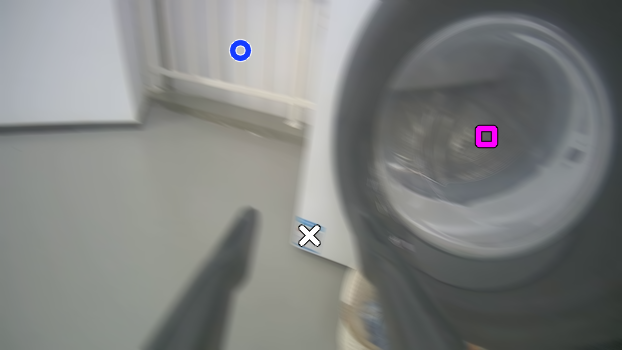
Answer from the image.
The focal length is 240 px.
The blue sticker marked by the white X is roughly 6.7 cm across.
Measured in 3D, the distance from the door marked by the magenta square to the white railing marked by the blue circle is 116.1 cm.
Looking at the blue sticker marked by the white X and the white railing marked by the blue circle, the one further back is the white railing.
